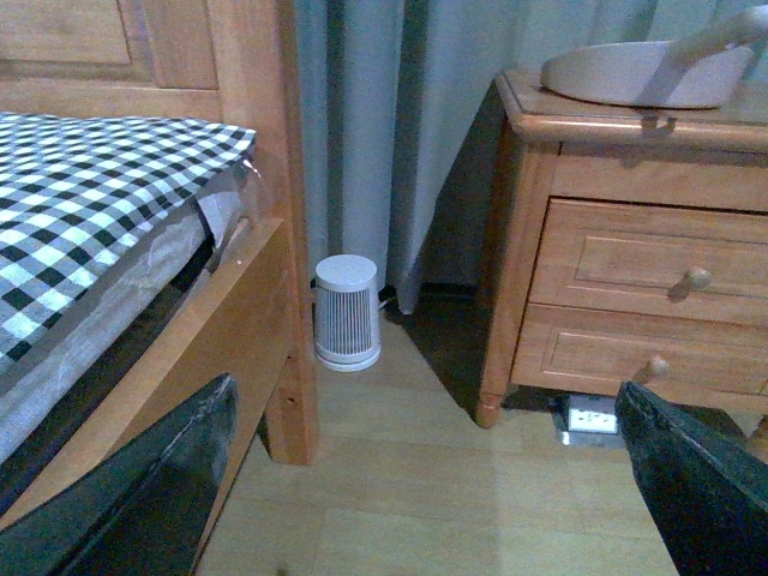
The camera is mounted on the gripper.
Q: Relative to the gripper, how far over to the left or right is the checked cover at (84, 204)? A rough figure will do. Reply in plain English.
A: My estimate is 7 in left.
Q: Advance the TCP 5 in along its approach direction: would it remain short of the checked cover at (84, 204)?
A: yes
